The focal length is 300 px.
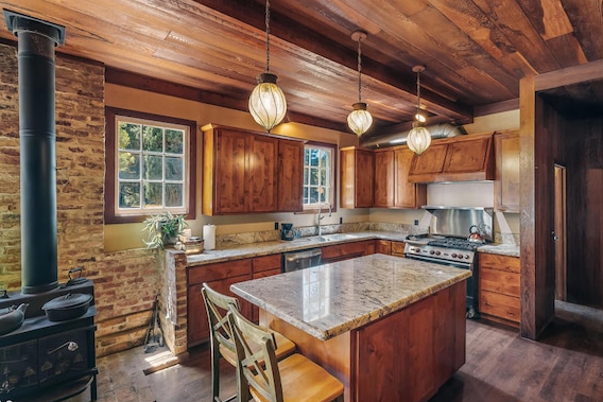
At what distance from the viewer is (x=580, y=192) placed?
4119 millimetres

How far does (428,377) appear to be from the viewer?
2134 millimetres

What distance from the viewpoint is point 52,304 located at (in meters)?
2.15

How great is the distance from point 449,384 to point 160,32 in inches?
140

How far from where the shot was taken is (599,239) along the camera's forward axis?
396cm

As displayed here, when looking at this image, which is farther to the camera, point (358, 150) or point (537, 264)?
point (358, 150)

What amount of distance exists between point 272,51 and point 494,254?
331 cm

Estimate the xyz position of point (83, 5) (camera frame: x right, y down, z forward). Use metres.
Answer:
(-1.41, -1.27, 1.99)

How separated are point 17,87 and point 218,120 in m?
1.83

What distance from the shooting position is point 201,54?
2.69 m

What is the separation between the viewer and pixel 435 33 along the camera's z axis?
2.36 metres

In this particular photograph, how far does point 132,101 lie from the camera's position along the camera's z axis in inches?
126

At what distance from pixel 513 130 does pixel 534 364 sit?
2631 millimetres

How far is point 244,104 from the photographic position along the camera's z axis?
402cm

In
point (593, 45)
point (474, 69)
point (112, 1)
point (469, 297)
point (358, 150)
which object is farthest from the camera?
point (358, 150)

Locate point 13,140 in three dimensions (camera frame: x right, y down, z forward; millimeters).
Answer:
(-2354, -496, 2530)

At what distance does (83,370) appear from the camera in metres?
2.26

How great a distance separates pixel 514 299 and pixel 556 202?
1798mm

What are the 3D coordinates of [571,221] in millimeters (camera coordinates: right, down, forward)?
(3802, 282, 4185)

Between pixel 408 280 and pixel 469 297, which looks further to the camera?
pixel 469 297

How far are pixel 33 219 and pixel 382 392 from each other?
8.56ft

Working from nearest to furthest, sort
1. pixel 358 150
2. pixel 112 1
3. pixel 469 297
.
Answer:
pixel 112 1 → pixel 469 297 → pixel 358 150

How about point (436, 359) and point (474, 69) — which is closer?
point (436, 359)
